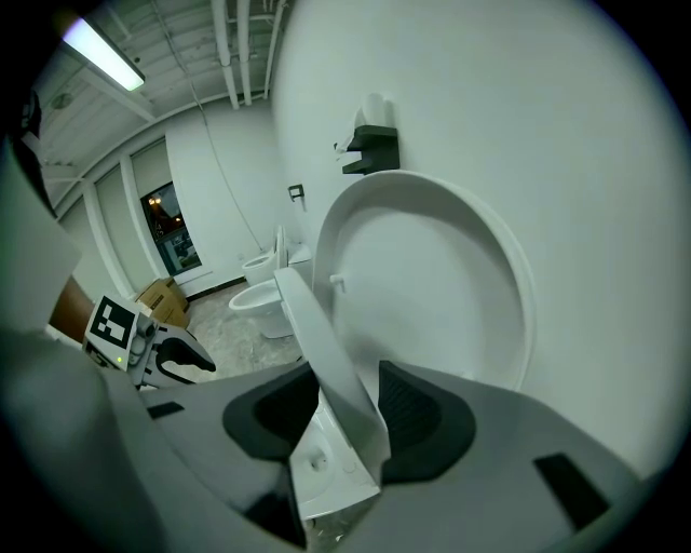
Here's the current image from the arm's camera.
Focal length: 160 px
Question: Which of the point at column 334, row 369 and the point at column 354, row 147 is at the front, depth-wise?
Answer: Looking at the point at column 334, row 369 and the point at column 354, row 147, what sits nearer the lens is the point at column 334, row 369.

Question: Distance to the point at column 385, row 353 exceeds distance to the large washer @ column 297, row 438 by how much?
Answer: I can't answer that: there isn't a large washer in the photo.

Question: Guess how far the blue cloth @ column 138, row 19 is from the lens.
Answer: This photo doesn't show any blue cloth.

Question: Give the pixel coordinates of any raised seat.
Answer: column 320, row 346

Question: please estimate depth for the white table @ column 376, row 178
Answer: I don't see any white table in this image.

